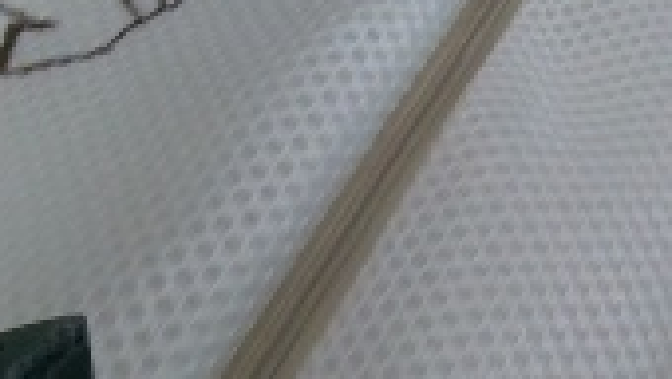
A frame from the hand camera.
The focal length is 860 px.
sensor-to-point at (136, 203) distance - 6.1 inches.
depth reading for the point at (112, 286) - 5.3 inches.
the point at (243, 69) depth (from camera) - 7.2 inches.
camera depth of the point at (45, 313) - 5.3 inches.
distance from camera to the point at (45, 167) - 6.5 inches.
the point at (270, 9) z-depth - 7.7 inches.
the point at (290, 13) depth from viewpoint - 7.7 inches.
